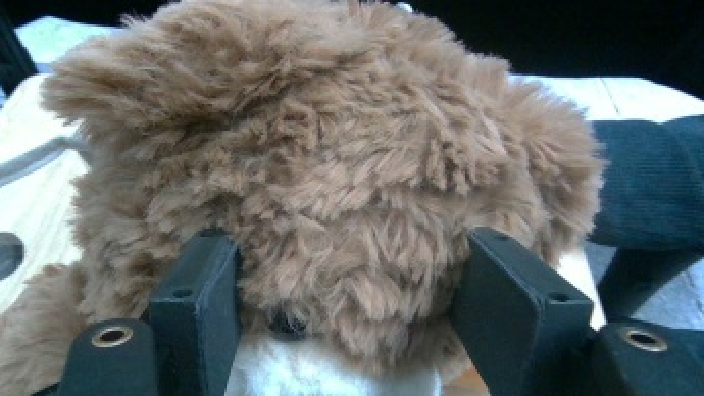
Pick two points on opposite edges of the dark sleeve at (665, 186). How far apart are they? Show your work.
Actual span ≈ 10.8 cm
Edge pixels: (665, 123), (665, 250)
Span in the image = 250 - 123 = 127 px
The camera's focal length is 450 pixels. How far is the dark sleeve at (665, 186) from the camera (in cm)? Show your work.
Distance from the camera = focal length · actual span / span in the image = 450 · 10.8 / 127 = 38.3 cm
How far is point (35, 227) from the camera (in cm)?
38.8
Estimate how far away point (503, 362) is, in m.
0.082
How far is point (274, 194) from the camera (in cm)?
10.8
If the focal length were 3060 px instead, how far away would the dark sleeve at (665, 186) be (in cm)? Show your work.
Distance from the camera = focal length · actual span / span in the image = 3060 · 10.8 / 127 = 260.2 cm
